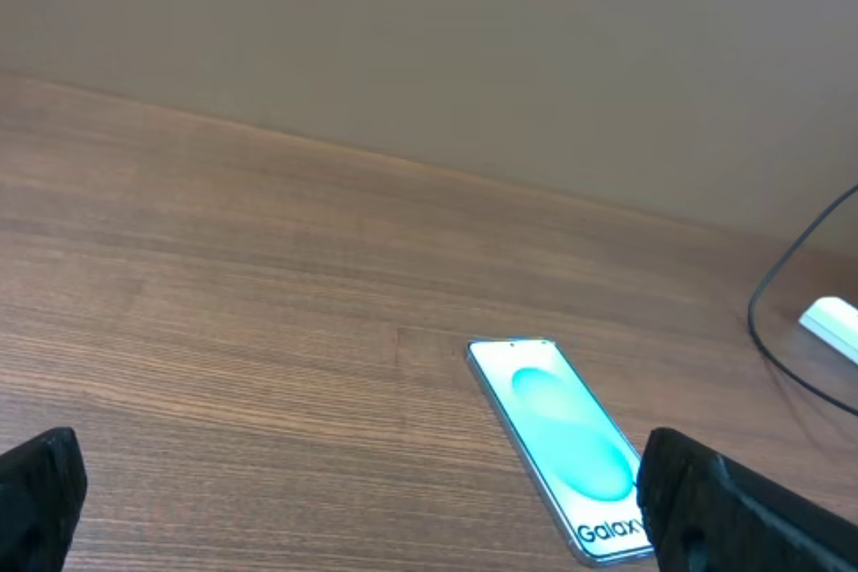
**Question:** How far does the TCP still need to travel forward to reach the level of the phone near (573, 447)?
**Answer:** 16.8 centimetres

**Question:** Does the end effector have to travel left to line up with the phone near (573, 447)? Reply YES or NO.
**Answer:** NO

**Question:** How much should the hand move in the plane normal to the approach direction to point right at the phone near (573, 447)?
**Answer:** 11.5 centimetres to the right / 16.3 centimetres down

